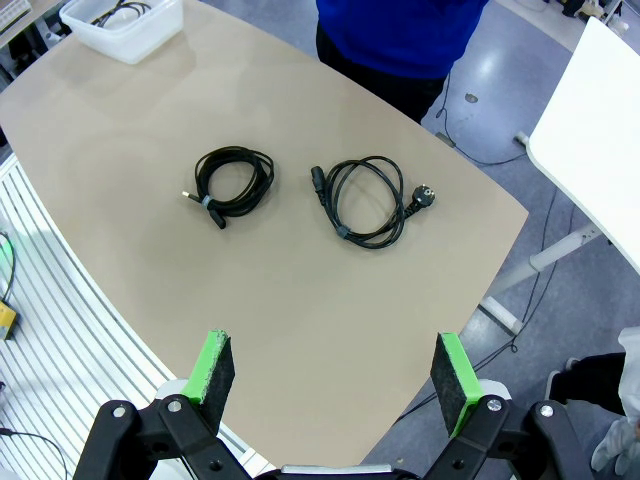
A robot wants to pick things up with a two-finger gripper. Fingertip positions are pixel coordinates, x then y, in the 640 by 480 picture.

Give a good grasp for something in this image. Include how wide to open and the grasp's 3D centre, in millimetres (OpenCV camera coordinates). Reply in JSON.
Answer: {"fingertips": [[304, 184], [344, 198]], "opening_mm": 68, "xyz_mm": [5, -90, 575]}

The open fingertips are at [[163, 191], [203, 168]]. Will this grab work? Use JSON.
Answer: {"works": false, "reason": "finger_hits_object"}

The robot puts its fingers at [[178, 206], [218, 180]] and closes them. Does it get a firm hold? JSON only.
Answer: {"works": true}

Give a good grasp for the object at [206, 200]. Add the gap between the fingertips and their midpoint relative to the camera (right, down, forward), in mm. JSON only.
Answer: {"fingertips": [[247, 173], [278, 164]], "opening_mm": 54, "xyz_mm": [-95, -129, 583]}

